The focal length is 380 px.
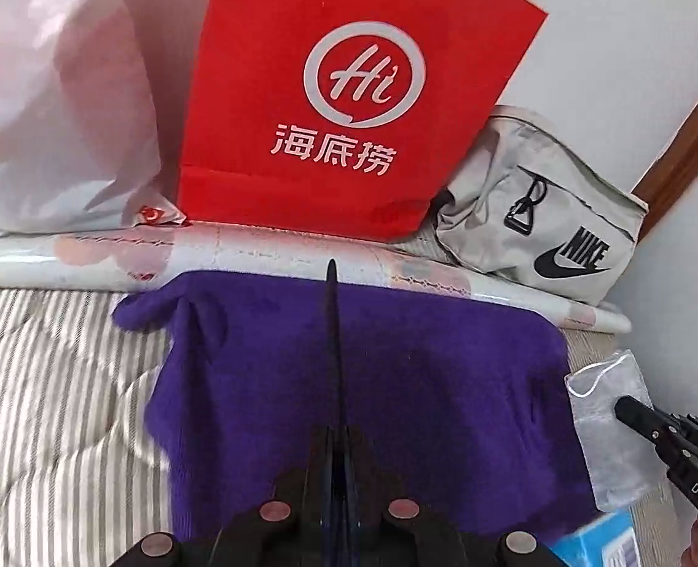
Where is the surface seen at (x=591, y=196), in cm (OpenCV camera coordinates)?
(27.9, -11.1, 36.5)

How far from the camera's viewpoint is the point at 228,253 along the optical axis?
0.244 m

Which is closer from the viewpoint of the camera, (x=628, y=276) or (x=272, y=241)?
(x=272, y=241)

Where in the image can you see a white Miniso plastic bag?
[21, 97]

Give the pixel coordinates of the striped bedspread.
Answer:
(2,435)

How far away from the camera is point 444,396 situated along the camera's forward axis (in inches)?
10.82

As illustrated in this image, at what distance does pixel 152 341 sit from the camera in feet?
0.725

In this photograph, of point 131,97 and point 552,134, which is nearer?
point 131,97

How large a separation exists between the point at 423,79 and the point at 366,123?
5.5 centimetres

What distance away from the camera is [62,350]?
0.190m

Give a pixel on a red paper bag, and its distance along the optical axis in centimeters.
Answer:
(358,97), 24.9 centimeters

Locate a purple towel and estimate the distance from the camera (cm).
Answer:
(370, 392), 25.5 cm

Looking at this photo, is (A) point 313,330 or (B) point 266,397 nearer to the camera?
(B) point 266,397

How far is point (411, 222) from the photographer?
0.362 metres

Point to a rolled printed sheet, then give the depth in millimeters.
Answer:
(95,263), 205 millimeters

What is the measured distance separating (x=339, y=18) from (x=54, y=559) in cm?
35.7

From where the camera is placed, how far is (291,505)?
0.246 feet

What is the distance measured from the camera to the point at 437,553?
0.190 feet

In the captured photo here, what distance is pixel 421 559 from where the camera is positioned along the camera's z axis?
0.186ft

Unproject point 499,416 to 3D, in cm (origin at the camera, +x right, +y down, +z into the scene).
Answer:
(12.7, 10.6, 28.2)

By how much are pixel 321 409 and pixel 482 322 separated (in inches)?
6.69

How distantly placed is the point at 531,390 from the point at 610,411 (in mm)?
100
